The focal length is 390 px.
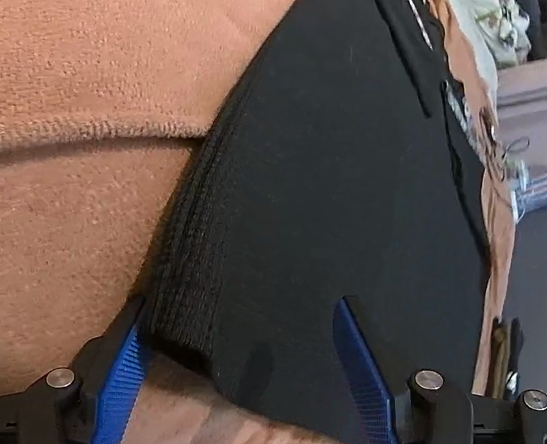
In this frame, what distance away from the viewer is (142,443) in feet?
0.357

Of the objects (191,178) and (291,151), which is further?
(291,151)

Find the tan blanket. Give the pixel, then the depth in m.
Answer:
[0, 29], 0.082 m

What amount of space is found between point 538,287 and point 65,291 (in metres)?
2.001

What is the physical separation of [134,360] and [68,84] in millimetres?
82

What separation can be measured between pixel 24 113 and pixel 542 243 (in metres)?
2.143

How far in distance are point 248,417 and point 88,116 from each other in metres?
0.126

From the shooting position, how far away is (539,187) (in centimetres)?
169.8

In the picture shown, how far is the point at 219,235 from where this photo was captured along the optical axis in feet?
0.432

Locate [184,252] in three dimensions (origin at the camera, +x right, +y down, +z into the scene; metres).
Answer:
(-0.027, 0.010, 0.118)

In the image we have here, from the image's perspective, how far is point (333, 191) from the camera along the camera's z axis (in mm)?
214

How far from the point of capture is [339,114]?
233mm

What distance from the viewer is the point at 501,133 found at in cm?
170.4

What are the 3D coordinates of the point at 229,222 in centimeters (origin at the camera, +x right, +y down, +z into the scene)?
(-1.6, 0.0, 13.8)

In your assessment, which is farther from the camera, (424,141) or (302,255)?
(424,141)

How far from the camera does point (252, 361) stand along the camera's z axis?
0.465ft

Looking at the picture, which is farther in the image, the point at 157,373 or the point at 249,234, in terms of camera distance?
the point at 249,234

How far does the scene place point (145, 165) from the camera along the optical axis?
0.120m
